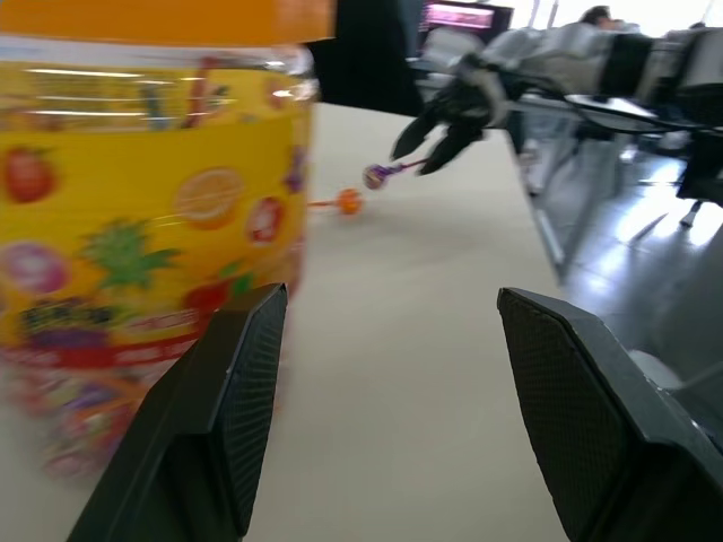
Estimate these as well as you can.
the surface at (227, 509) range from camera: 6.5 centimeters.
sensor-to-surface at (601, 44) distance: 38.5 centimeters.
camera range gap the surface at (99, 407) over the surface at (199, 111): 4.5 centimeters.
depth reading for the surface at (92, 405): 15.3 centimeters.
